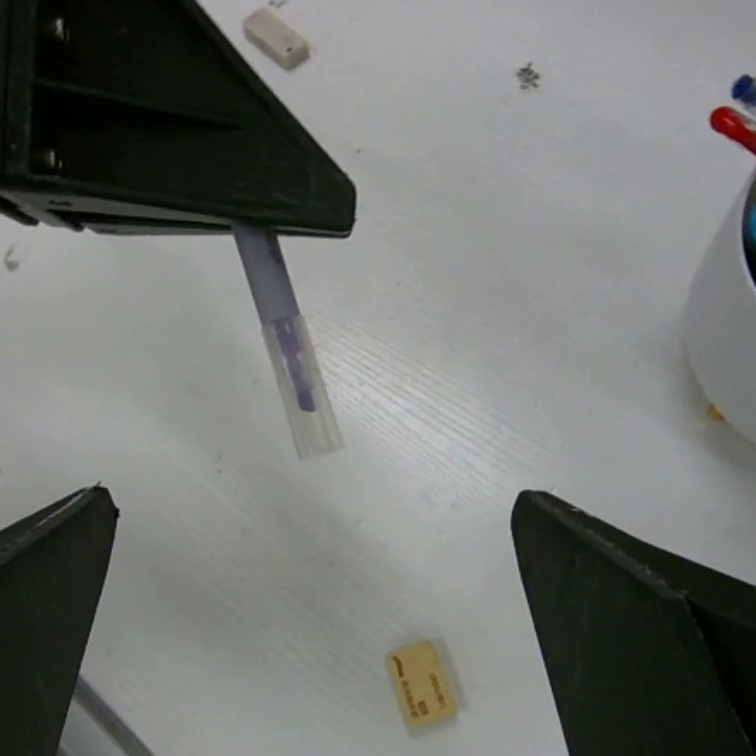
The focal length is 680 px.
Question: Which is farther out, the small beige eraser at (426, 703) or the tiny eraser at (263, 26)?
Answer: the tiny eraser

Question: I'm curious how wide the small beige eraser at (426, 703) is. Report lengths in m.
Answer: approximately 0.022 m

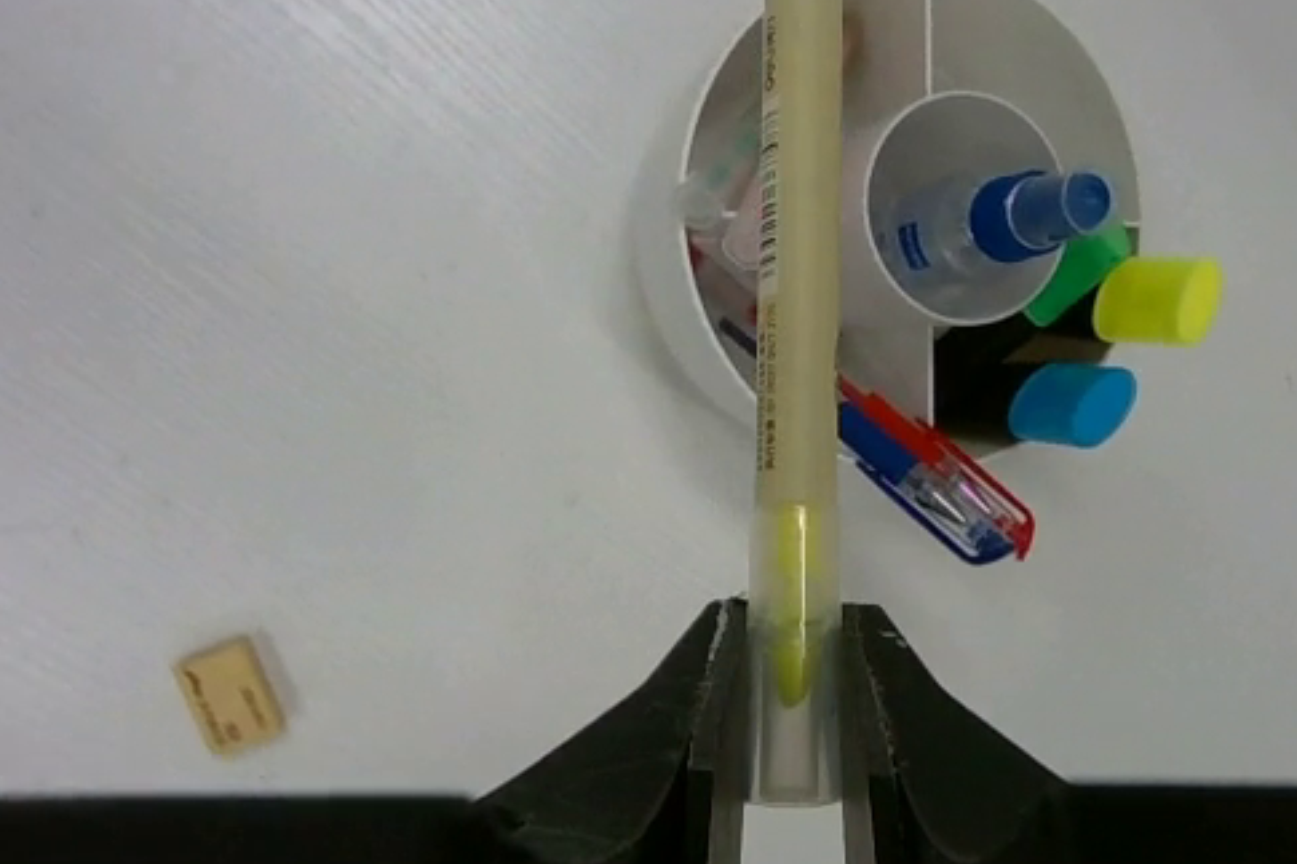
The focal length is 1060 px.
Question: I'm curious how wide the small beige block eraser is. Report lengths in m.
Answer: approximately 0.024 m

